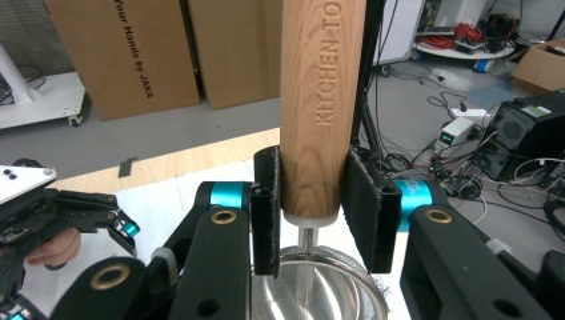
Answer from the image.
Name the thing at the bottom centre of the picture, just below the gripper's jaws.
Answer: A metal mesh strainer
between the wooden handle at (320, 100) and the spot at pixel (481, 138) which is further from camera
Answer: The spot at pixel (481, 138)
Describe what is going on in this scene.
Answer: A gripper with black-padded jaws is holding a kitchen strainer by its wooden handle, above a white work surface with a wood-coloured edge. A hand and part of another black device are visible at the left. Cardboard, cables and electronic equipment are in the background on a grey floor.
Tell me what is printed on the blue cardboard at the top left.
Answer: The cardboard is brown; its visible text reads "Your Hands by JAKA".
